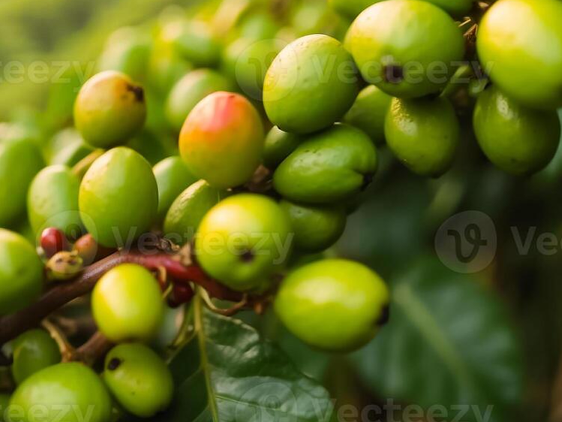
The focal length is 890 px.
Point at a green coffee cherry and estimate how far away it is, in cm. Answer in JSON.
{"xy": [404, 46], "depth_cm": 11.4}
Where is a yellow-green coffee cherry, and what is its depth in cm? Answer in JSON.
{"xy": [333, 304], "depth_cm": 12.0}
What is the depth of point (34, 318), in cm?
13.2
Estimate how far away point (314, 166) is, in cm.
12.3
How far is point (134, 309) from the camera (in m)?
0.118
